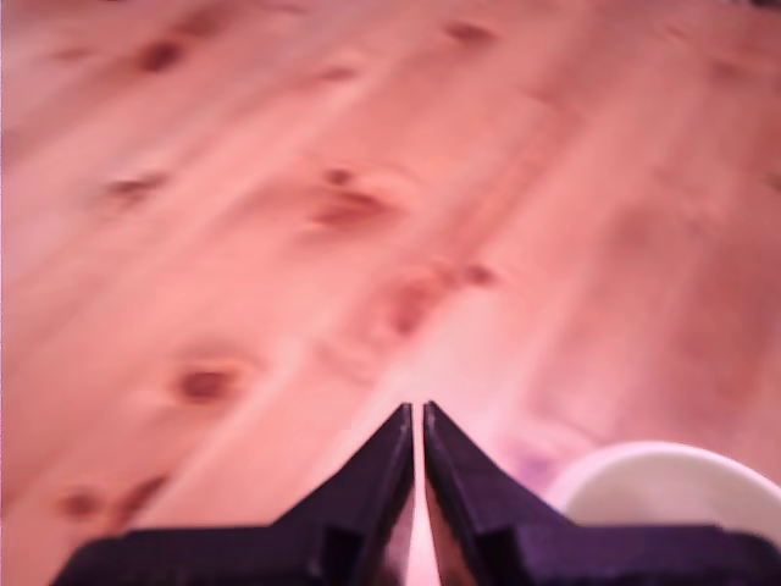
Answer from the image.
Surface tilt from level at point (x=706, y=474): 77 deg
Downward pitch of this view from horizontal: 55 deg
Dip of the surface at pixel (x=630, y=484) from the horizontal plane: 79 deg
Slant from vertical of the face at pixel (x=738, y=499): 12 deg
